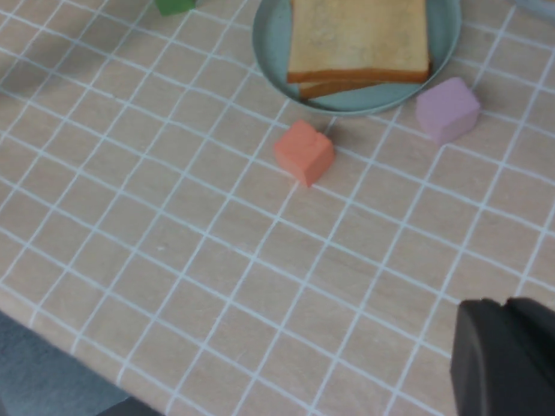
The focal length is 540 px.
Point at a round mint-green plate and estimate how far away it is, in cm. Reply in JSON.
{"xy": [368, 100], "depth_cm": 49.1}
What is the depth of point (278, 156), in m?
0.463
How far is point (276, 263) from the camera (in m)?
0.454
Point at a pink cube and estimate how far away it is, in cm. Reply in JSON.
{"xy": [449, 105], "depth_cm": 43.8}
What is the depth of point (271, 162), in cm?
49.1
